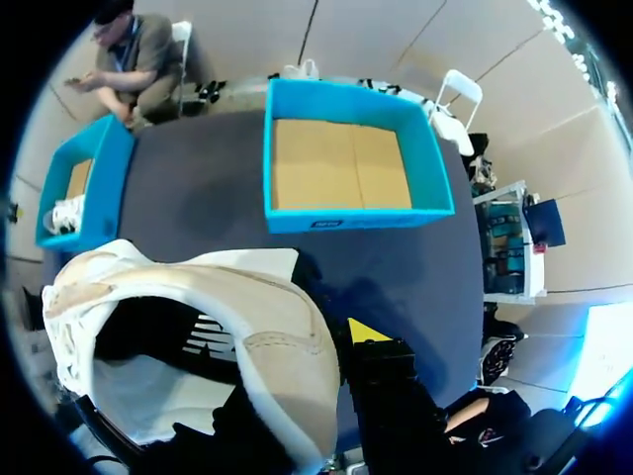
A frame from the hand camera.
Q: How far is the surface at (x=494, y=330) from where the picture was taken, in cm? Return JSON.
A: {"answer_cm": 108.2}
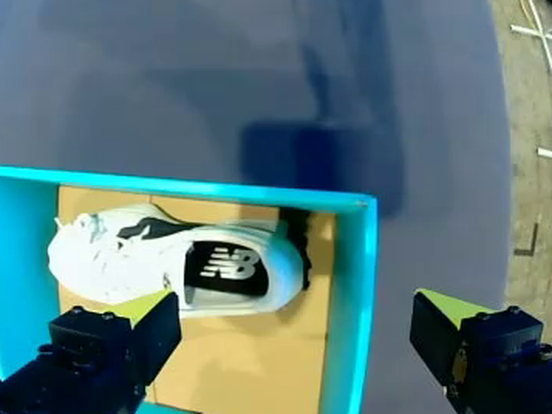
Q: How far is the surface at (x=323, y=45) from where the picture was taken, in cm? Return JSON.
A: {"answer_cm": 35.9}
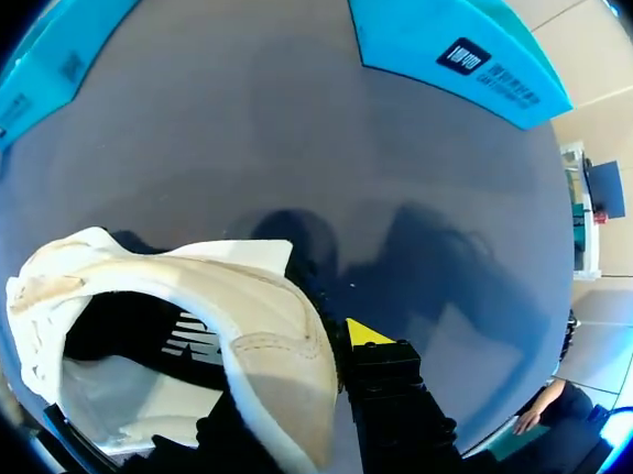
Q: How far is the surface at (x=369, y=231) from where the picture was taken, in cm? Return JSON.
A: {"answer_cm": 20.5}
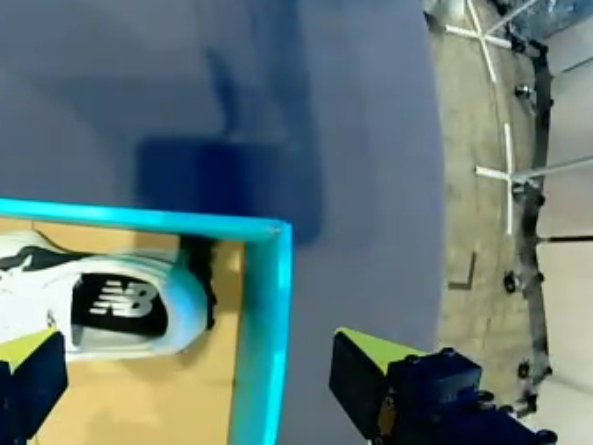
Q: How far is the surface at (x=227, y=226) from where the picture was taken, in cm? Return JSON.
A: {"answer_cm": 21.9}
